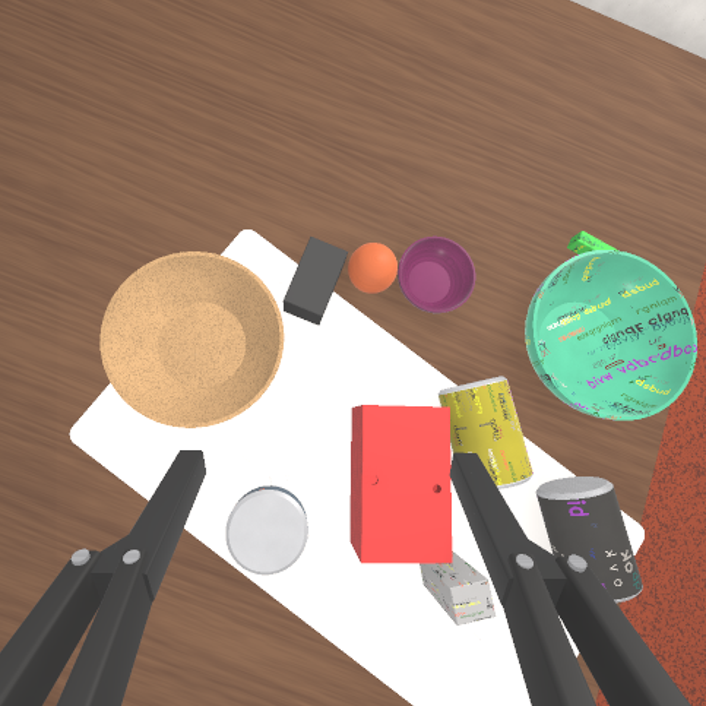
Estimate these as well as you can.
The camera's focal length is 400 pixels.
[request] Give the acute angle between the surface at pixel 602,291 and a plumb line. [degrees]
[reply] 49
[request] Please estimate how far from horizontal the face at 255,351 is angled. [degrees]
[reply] 39
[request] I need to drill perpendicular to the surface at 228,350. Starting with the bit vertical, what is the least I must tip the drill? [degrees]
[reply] 0
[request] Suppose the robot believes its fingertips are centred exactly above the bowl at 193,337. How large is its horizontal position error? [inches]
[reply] 6
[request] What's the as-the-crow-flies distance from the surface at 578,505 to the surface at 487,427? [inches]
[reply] 5
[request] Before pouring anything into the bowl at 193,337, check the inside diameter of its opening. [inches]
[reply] 7
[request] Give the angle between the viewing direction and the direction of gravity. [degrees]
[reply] 13
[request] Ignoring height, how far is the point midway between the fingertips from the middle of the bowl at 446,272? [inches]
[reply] 10
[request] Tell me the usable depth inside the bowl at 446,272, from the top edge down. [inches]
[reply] 1
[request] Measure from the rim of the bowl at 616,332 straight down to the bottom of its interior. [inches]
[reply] 2
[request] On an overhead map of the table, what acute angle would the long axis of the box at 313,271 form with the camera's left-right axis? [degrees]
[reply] 69
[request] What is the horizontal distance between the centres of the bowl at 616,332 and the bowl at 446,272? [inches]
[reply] 8
